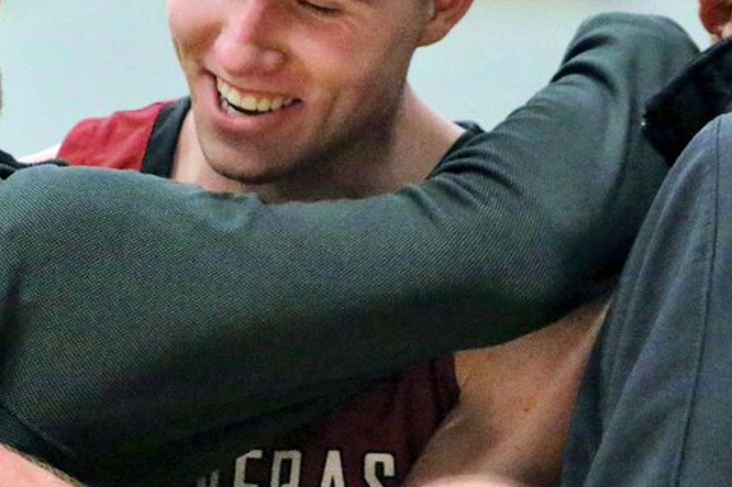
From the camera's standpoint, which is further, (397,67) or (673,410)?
(397,67)

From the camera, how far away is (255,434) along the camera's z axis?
514 centimetres

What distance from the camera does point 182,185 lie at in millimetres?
4948

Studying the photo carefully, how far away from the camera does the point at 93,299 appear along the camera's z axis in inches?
188

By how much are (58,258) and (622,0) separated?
1212 cm

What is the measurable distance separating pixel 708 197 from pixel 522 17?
11.8m

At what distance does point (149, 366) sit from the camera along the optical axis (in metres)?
4.79

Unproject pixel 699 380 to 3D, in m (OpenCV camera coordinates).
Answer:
(0.37, 0.15, 4.69)

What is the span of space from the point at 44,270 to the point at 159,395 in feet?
0.68

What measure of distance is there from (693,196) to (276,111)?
3.68ft

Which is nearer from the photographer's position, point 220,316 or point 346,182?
point 220,316

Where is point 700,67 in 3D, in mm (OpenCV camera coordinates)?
(416, -219, 5246)

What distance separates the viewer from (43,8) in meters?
15.9

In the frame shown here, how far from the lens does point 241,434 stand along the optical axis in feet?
16.8

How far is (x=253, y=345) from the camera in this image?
4.80 metres

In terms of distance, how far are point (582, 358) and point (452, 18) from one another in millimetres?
764

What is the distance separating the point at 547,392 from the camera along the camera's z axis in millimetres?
5485

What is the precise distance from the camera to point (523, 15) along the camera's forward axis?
1656cm

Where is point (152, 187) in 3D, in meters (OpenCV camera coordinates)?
(-0.25, -0.07, 4.89)

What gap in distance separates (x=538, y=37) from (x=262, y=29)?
35.8 ft
